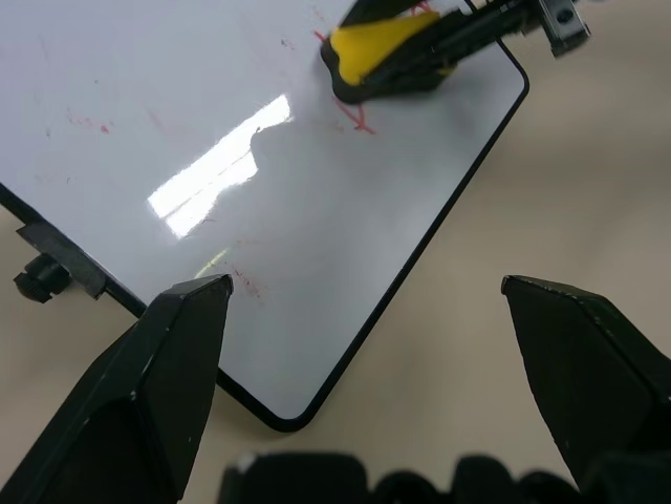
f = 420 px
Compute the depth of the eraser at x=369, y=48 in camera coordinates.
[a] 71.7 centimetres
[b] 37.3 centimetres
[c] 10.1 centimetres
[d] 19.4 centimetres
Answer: d
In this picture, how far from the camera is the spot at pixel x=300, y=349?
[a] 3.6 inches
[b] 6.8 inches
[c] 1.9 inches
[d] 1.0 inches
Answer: b
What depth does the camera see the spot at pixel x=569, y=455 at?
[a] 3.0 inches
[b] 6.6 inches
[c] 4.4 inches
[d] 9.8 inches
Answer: a
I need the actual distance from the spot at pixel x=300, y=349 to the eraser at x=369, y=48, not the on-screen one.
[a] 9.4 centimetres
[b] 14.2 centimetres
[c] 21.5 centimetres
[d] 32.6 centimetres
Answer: b
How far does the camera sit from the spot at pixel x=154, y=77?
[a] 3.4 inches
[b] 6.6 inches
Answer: b
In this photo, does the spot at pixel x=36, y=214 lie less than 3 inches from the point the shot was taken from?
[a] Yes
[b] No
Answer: b
